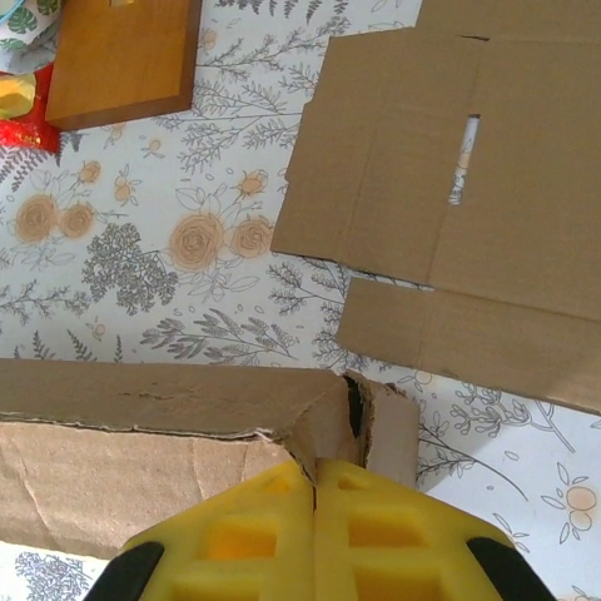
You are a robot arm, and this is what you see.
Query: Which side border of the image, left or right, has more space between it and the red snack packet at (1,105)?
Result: right
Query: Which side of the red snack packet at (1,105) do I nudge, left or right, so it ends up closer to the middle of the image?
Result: left
